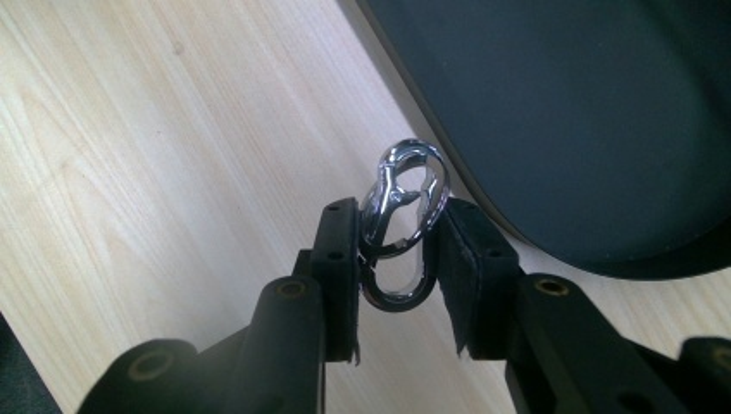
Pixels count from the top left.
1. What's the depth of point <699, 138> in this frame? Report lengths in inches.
6.6 in
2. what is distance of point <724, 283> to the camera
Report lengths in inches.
6.8 in
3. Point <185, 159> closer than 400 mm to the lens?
yes
